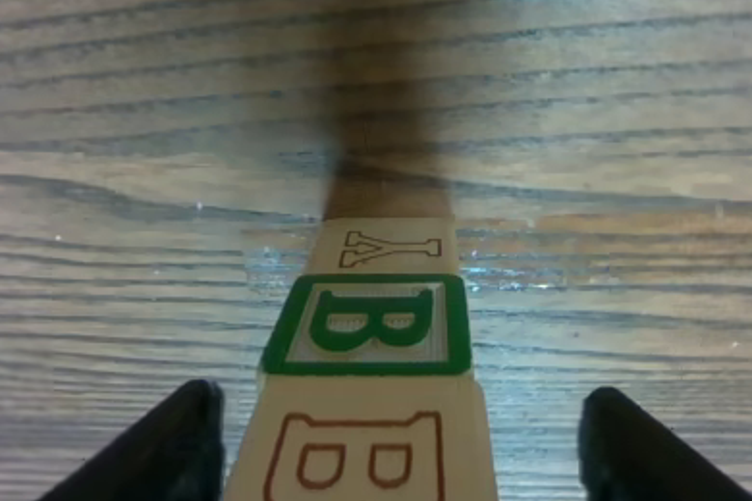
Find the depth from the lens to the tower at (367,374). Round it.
The camera is 8cm from the tower at (367,374).

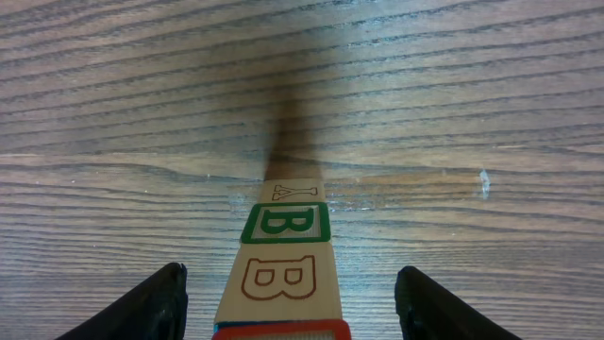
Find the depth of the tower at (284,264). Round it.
The camera is 8cm from the tower at (284,264).

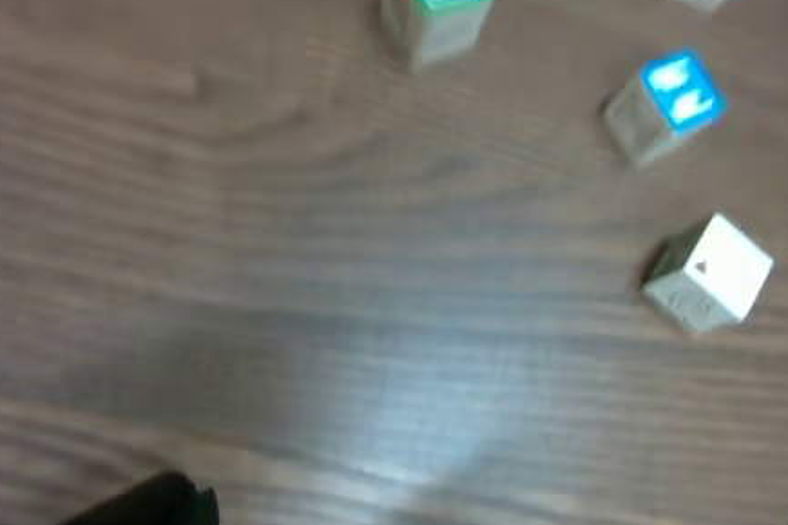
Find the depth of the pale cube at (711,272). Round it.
The camera is 22cm from the pale cube at (711,272).

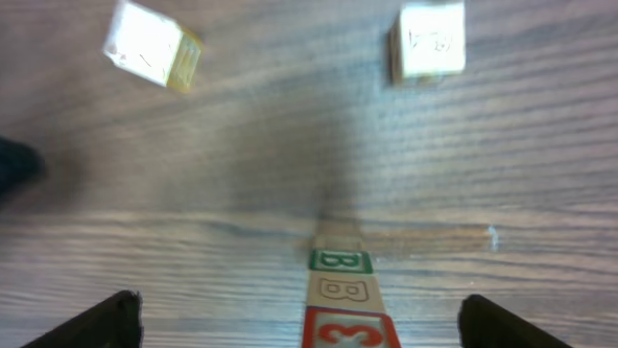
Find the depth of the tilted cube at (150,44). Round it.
The camera is 17cm from the tilted cube at (150,44).

